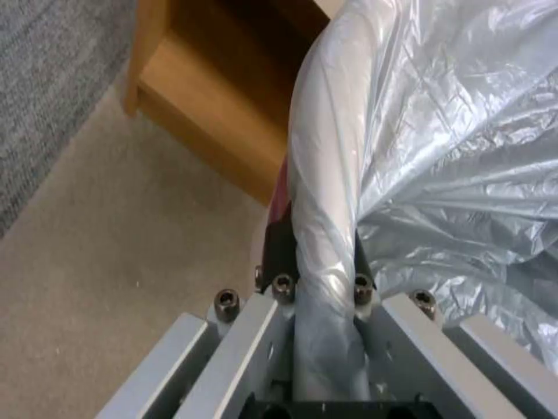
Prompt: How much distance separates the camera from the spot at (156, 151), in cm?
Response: The spot at (156, 151) sits about 42.5cm away.

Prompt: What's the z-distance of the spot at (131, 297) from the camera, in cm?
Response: Estimated at 35.9cm.

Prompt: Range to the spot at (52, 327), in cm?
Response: Somewhere near 31.0cm.

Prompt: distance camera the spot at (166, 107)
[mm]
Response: That's 391mm.

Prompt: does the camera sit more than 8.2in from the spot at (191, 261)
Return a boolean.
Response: true

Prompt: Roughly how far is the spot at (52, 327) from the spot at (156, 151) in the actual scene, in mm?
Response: ~210mm

